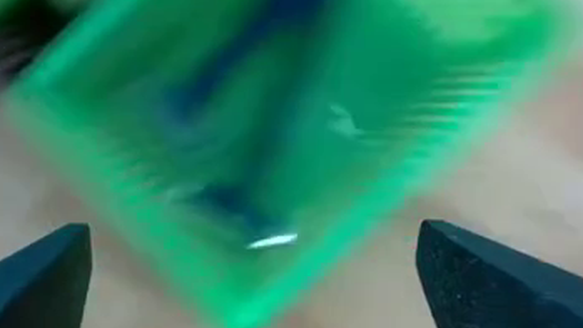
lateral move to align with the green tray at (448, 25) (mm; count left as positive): -81
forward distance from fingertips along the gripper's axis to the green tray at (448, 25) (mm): 126
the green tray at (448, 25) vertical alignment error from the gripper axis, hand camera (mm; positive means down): -32
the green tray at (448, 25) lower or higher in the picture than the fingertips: higher
